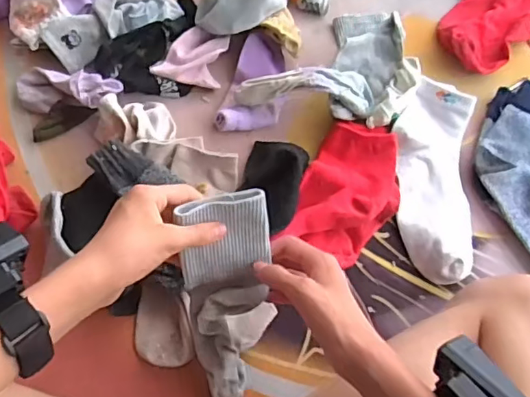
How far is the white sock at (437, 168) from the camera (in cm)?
60.2
